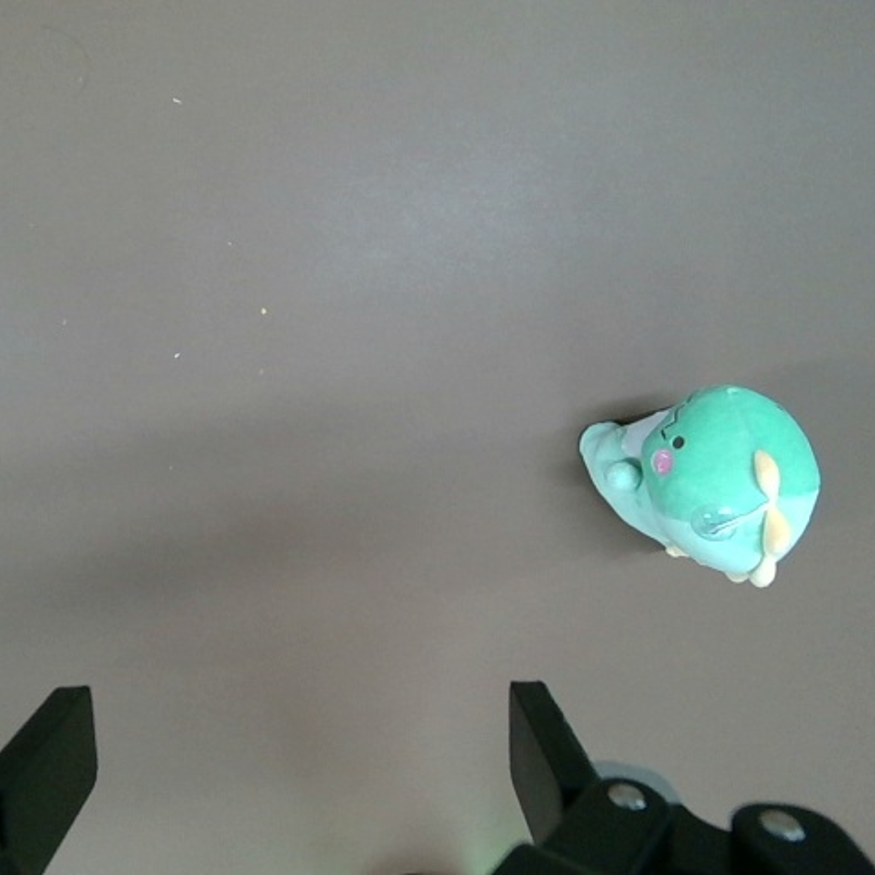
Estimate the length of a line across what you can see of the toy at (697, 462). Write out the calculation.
Actual size ≈ 13.4 cm
Endpoints: (635, 423), (805, 530)
Apparent size = √((805 - 635)² + (530 - 423)²) = 201 px
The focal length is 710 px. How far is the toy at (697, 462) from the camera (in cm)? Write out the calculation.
Distance = focal length · actual size / apparent size = 710 · 13.4 / 201 = 47.3 cm
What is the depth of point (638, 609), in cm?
63.5
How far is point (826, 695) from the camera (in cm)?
64.8
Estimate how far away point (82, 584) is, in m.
0.637
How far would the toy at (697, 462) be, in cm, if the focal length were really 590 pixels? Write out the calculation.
Distance = focal length · actual size / apparent size = 590 · 13.4 / 201 = 39.3 cm
